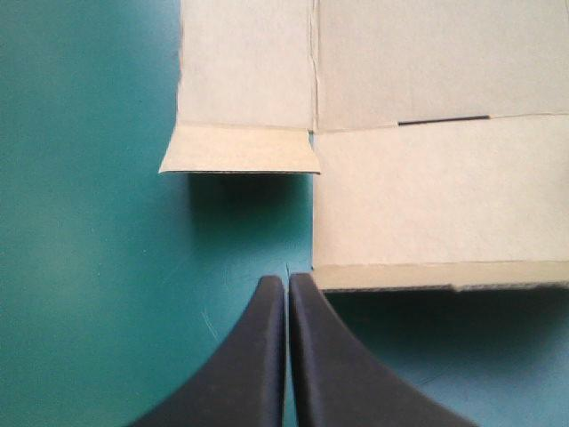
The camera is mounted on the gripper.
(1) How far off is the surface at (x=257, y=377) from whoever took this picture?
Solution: The surface at (x=257, y=377) sits about 2.8 inches away.
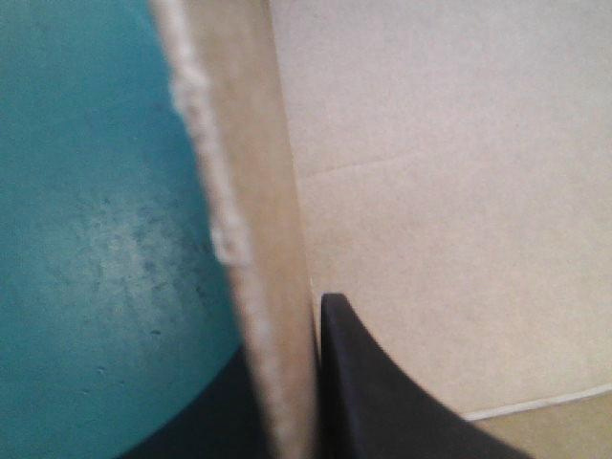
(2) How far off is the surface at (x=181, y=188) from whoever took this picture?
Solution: The surface at (x=181, y=188) sits about 7.5 inches away.
